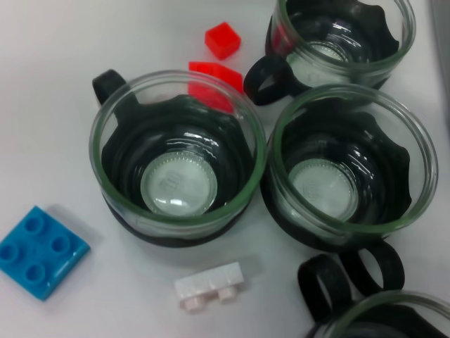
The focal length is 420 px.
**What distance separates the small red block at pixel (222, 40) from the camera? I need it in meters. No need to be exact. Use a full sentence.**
The range from the camera to the small red block at pixel (222, 40) is 0.26m.

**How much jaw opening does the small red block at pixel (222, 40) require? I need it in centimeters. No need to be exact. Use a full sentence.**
The small red block at pixel (222, 40) is approximately 2cm in width.

